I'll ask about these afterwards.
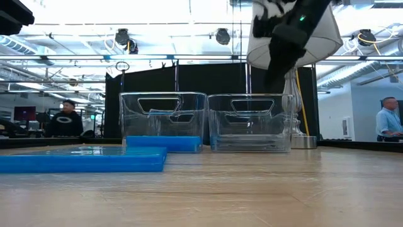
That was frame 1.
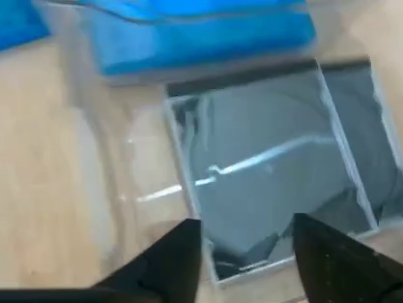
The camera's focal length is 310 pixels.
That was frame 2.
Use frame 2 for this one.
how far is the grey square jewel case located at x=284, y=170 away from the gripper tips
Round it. 16 centimeters
